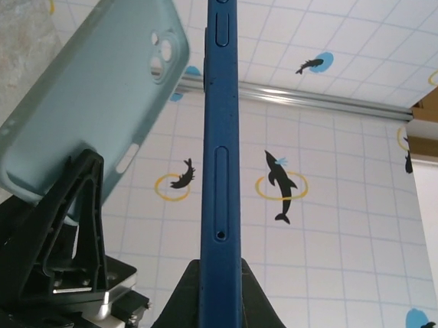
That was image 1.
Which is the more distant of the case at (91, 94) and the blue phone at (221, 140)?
The case
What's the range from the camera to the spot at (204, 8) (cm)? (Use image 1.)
About 61.0 centimetres
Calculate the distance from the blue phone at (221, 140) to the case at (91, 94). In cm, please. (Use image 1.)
About 10.6 centimetres
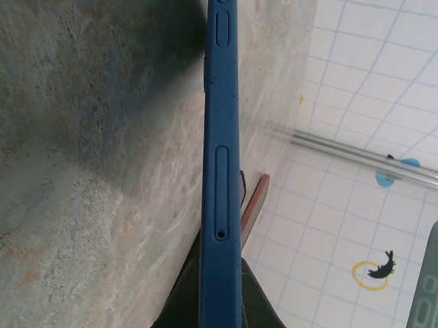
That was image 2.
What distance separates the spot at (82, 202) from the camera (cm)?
About 10.3 centimetres
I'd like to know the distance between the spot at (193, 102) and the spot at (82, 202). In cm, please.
About 8.2 centimetres
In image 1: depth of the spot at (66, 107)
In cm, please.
About 13.9 centimetres
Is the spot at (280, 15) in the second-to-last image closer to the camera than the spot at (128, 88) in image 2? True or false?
False
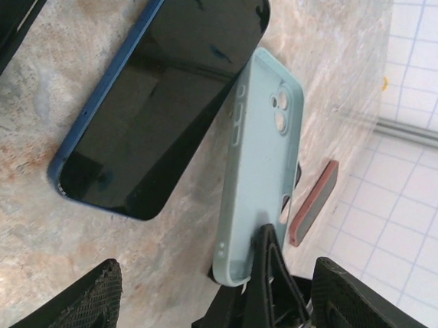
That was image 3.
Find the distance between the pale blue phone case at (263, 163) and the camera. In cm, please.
About 20.5 centimetres
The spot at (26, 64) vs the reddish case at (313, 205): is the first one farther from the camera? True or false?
False
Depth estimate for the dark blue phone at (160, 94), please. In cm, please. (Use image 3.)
About 14.0 centimetres
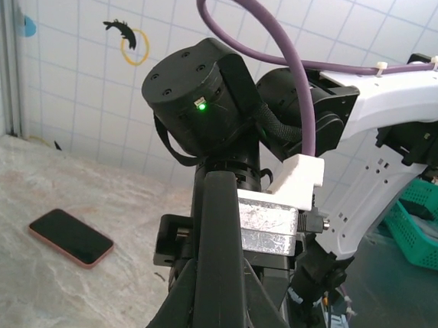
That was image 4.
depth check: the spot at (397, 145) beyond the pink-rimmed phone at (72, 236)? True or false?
False
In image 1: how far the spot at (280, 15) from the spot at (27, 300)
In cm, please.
About 64.8 centimetres
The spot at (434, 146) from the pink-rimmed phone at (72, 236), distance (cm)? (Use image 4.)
About 58.7 centimetres
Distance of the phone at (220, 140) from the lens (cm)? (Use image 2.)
About 7.5 centimetres
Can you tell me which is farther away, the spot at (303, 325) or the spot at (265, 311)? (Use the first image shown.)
The spot at (303, 325)
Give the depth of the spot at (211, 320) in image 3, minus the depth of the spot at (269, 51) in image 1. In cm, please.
-51.5 centimetres
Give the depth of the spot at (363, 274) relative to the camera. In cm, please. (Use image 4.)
About 69.9 centimetres
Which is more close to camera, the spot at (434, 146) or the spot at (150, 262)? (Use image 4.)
The spot at (434, 146)
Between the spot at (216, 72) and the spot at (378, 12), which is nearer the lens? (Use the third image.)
The spot at (216, 72)
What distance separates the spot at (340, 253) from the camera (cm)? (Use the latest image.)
About 48.7 centimetres
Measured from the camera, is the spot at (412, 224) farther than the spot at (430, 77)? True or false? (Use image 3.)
True
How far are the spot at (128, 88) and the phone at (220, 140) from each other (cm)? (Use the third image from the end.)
About 5.0 centimetres
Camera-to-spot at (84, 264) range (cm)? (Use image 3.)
About 15.0 centimetres
